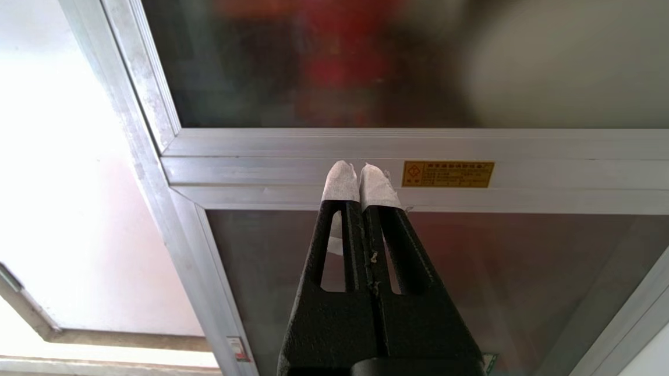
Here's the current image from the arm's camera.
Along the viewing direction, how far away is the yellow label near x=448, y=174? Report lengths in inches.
~15.3 in
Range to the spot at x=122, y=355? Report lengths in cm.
~108.7 cm
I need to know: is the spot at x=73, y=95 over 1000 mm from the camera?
no
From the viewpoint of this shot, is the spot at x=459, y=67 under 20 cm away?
no
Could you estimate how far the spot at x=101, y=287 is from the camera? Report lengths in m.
~0.937 m
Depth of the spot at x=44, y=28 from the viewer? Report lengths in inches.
~21.2 in
